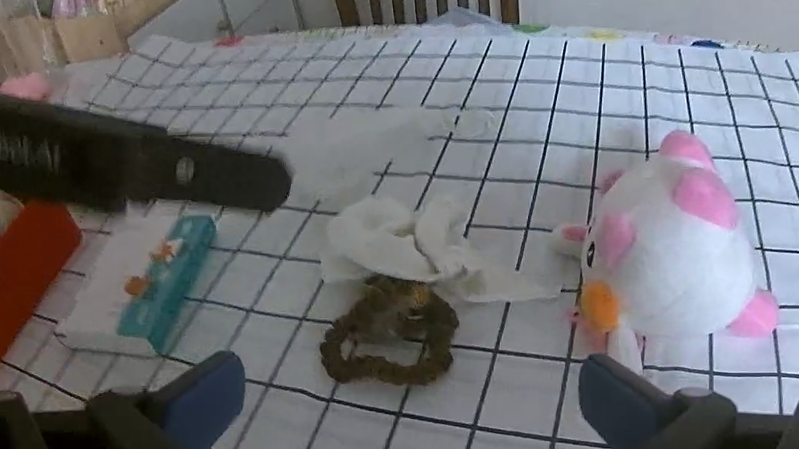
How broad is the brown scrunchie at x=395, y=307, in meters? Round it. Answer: 0.07m
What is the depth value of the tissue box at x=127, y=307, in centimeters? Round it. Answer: 33cm
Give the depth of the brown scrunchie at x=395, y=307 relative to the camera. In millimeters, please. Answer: 296mm
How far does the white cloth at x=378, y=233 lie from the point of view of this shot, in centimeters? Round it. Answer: 31cm
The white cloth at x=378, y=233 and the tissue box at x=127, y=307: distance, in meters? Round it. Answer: 0.17m
